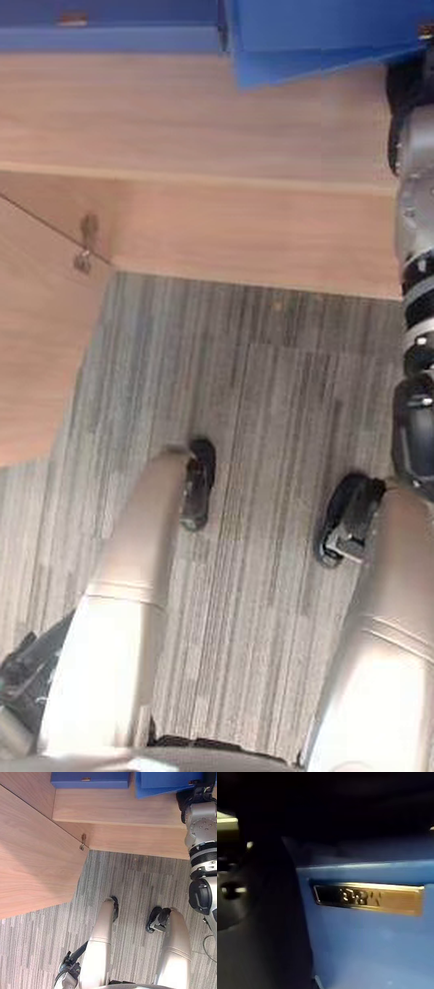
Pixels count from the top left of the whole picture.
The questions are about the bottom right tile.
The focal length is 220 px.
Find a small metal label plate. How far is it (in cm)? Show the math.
Position in the image: (368, 899)
Edge pixels: (315, 894), (422, 901)
Span in pixels = sqrt((422 - 315)**2 + (901 - 894)**2) = 107 px
Actual span ~ 3.2 cm
Depth = focal length * actual span / span in pixels = 220 * 3.2 / 107 = 6.6 cm
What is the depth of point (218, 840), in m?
0.049
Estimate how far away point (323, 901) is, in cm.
7.1
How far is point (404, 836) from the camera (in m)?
0.063
